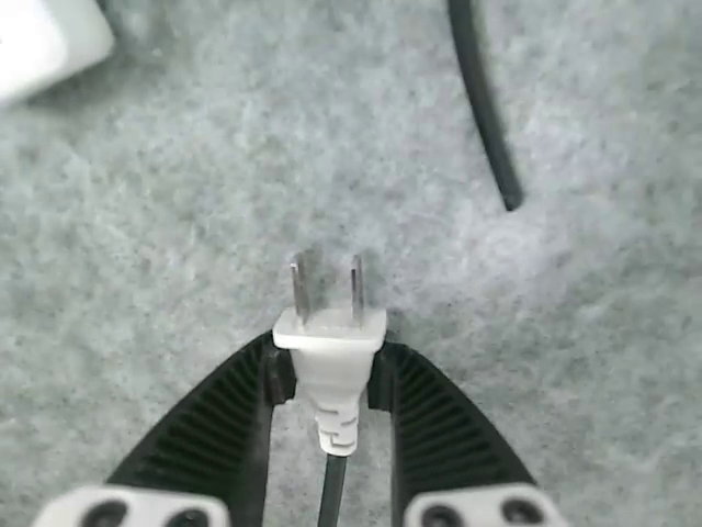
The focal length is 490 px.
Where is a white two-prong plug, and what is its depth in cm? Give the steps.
Pixel: (332, 343)
Edge pixels: (273, 337), (372, 362)
Apparent size = √((372 − 273)² + (362 − 337)²) = 102 px
Real size ≈ 2.5 cm
Depth = focal length × real size / apparent size = 490 × 2.5 / 102 = 12.0 cm
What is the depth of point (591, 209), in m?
0.110
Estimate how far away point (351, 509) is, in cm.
16.2
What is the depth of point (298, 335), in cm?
11.7
